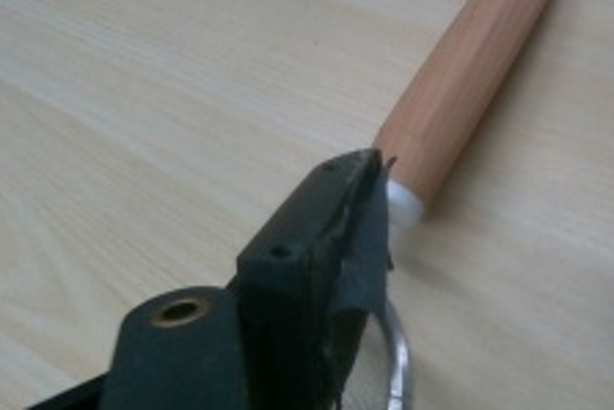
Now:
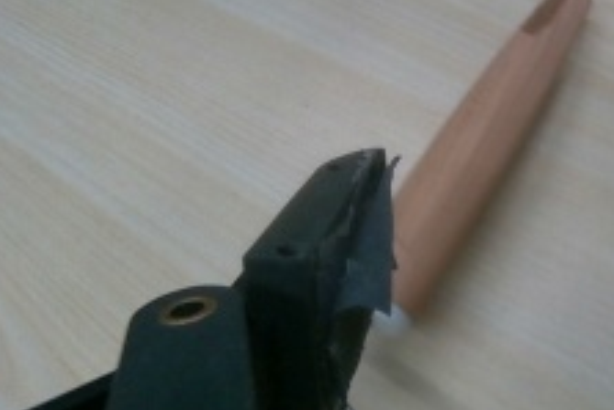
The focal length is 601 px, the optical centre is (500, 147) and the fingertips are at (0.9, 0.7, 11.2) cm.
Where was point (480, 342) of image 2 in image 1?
[487, 231]
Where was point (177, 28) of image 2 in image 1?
out of view
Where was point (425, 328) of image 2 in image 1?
[435, 226]
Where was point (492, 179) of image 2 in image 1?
[492, 85]
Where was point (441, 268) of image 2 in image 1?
[447, 169]
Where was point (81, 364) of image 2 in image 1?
[123, 285]
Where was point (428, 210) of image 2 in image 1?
[430, 118]
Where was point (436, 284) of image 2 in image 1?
[443, 184]
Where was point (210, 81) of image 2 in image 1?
[228, 33]
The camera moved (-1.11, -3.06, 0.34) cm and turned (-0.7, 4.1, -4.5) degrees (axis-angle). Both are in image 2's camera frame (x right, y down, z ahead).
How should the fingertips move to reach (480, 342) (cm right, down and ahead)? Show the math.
In image 1: (487, 231)
Lens distortion: small
Without the rotation = (487, 231) rotated by (0.7, -4.1, 4.5) degrees = (438, 221)
Parallax in y = 221 − 342 = -121 px
Pixels from centre = 221 − 147 = 74 px
Depth = (focal length × move down − pixels from centre × move ahead) ÷ parallax = (601 × (-3.06) − 74 × 0.34) ÷ (-121) = (-1839.06 − 25.16) ÷ (-121) = -1864.22 ÷ (-121) = 15.4 cm
Right of the camera = (x − centre x) × depth ÷ focal length = (480 − 500) × 15.4 ÷ 601 = -0.5 cm
Down from the camera = (y − centre y) × depth ÷ focal length = (342 − 147) × 15.4 ÷ 601 = 5.0 cm
Offset = (right, down, depth) − fingertips = (-0.5, 5.0, 15.4) − (0.9, 0.7, 11.2) = (-1.4, 4.3, 4.2) cm
Would the fingertips close on that exact spot? no
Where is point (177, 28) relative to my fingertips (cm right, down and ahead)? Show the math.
In image 1: out of view, so can't triangulate
Depth ≈ 22.8 cm
Right of the camera = (x − centre x) × depth ÷ focal length = (177 − 500) × 22.8 ÷ 601 = -12.3 cm
Down from the camera = (y − centre y) × depth ÷ focal length = (28 − 147) × 22.8 ÷ 601 = -4.5 cm
Offset = (right, down, depth) − fingertips = (-12.3, -4.5, 22.8) − (0.9, 0.7, 11.2) = (-13.2, -5.2, 11.6) cm
Would the fingertips close on that exact spot? no
